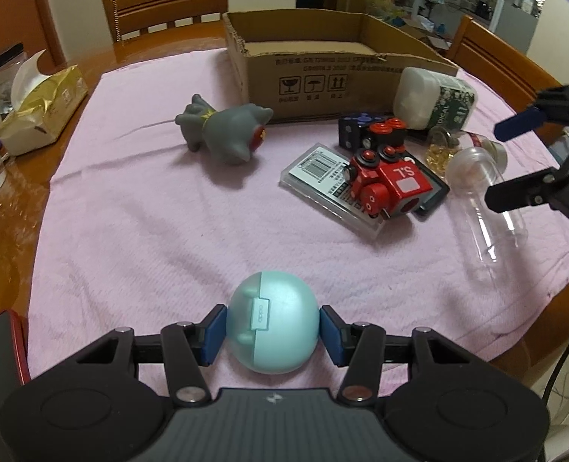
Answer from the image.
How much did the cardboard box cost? Can't tell from the photo
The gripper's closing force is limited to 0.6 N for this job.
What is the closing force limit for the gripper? The closing force limit is 0.6 N.
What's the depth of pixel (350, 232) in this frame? 20.0 centimetres
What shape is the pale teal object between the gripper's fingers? Round
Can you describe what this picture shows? A black gripper is around a pale teal item on a cloth-covered wooden table, with a cardboard box, a grey toy-like figure, a red object and some plastic containers further back.
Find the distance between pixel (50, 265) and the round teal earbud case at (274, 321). 18.7 centimetres
